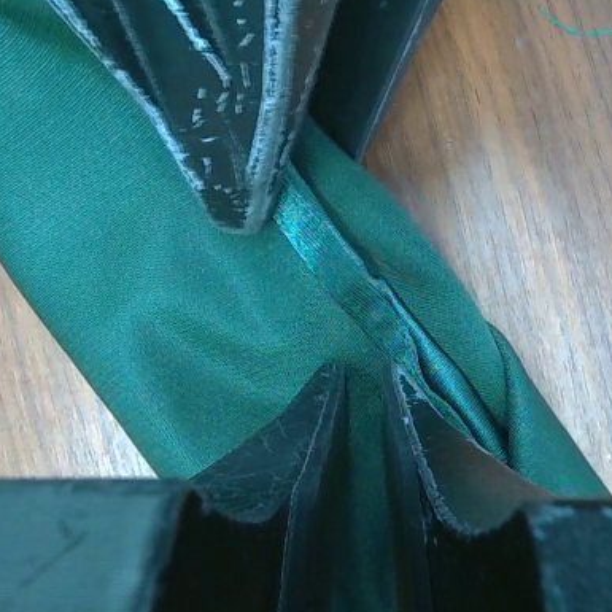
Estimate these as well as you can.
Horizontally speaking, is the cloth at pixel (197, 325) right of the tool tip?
no
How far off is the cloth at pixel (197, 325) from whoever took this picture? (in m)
approximately 0.145 meters
